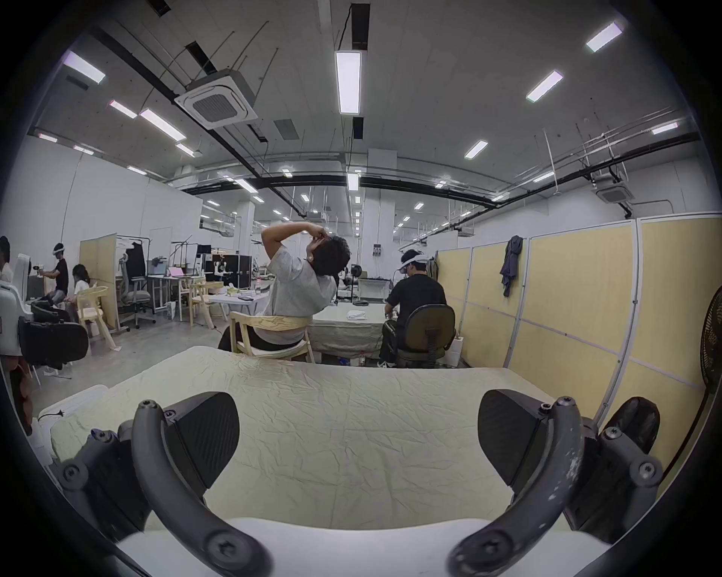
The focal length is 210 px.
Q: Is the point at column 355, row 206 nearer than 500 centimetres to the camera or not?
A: No
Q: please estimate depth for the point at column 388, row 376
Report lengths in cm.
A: Looks like 102 centimetres.
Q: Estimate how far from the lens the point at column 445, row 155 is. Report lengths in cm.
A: 610 centimetres from the camera.
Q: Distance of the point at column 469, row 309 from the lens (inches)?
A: That's 89 inches.
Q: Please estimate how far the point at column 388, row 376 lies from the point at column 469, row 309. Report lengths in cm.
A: ~167 centimetres
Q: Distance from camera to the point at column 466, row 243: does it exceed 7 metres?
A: Yes
